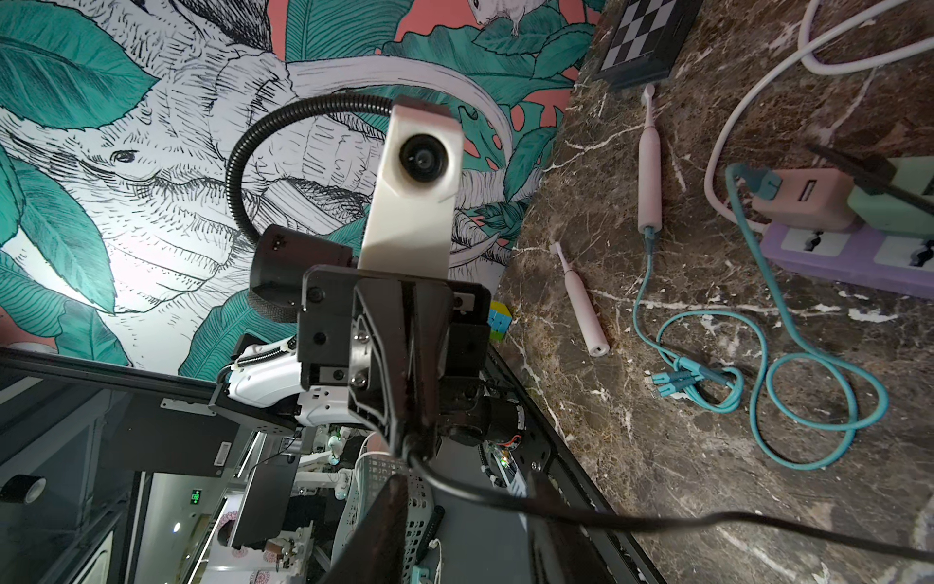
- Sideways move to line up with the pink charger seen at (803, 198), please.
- 20.9 cm right
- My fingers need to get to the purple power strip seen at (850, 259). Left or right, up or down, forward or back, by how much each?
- 24.6 cm right / 1.7 cm up / 13.7 cm forward
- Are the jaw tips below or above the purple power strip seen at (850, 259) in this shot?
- Below
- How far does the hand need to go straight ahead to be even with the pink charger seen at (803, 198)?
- About 14.6 cm
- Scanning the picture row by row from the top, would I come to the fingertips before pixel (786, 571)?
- Yes
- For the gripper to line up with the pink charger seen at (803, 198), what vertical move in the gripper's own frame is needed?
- 5.1 cm up
